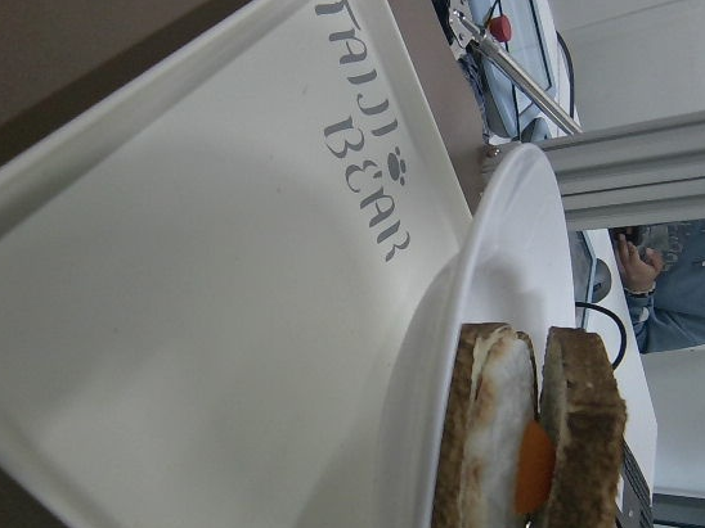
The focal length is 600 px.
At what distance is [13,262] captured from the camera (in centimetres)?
15.8

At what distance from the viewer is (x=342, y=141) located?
28.6 centimetres

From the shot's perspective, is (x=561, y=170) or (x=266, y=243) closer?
(x=266, y=243)

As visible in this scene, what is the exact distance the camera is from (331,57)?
28.3cm

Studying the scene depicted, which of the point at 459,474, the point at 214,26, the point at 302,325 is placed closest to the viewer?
the point at 459,474

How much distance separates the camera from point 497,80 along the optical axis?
0.661 m

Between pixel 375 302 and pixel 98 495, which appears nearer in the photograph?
pixel 98 495

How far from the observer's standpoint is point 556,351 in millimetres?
153

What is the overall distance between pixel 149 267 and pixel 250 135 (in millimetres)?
71

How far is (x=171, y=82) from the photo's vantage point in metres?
0.199

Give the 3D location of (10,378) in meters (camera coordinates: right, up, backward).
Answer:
(-0.088, -0.029, -0.154)

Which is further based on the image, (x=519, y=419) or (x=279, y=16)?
(x=279, y=16)

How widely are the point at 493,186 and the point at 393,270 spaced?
15.0cm

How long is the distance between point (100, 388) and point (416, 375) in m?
0.093

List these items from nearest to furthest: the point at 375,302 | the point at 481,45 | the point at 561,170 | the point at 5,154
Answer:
the point at 5,154
the point at 375,302
the point at 561,170
the point at 481,45

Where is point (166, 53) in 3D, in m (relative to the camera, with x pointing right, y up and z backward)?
(-0.063, 0.072, -0.205)

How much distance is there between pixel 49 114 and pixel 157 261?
53 millimetres

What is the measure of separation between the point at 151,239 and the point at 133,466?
2.77 inches

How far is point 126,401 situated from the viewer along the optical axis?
0.595 feet

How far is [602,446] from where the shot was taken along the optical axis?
12.3 centimetres

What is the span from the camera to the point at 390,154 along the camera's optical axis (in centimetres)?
32.0

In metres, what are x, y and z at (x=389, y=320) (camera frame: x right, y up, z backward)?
(0.019, -0.029, -0.309)

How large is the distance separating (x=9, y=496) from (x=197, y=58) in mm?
146
